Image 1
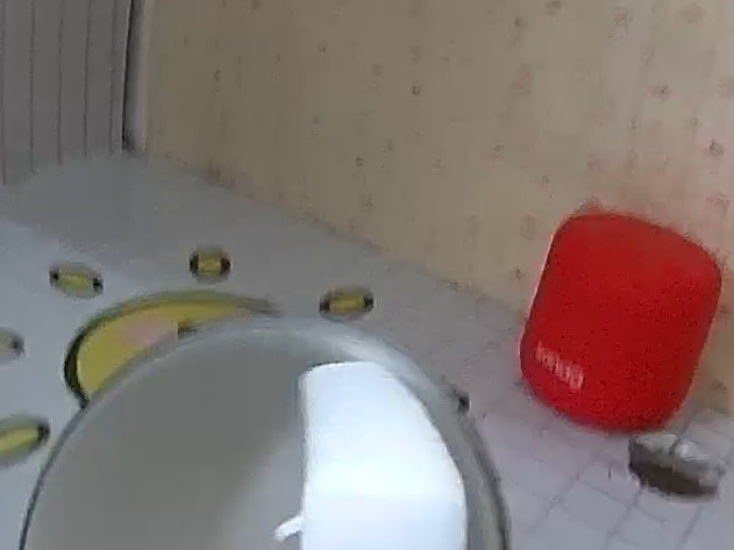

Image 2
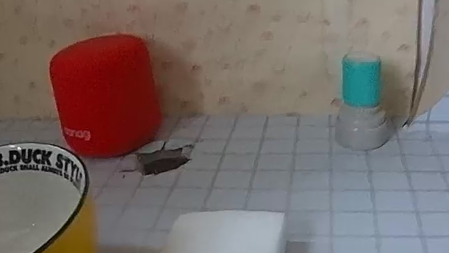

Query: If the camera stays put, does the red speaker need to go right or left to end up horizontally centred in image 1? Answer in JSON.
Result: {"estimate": "left"}
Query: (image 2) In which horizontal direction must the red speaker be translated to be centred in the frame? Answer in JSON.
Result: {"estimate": "right"}
